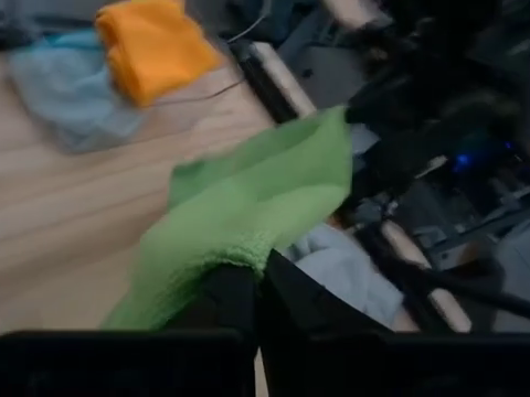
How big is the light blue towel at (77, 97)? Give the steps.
Physical size ≈ 13.9 cm
Endpoints: (42, 39), (108, 147)
Apparent size = √((108 − 42)² + (147 − 39)²) = 127 px
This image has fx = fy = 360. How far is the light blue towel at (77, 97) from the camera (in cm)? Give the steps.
Depth = focal length × physical size / apparent size = 360 × 13.9 / 127 = 39.4 cm
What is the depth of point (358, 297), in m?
0.54
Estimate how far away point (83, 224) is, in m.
0.37
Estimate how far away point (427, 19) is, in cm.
29.7
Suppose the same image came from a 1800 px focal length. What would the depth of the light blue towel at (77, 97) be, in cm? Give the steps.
Depth = focal length × physical size / apparent size = 1800 × 13.9 / 127 = 197.0 cm
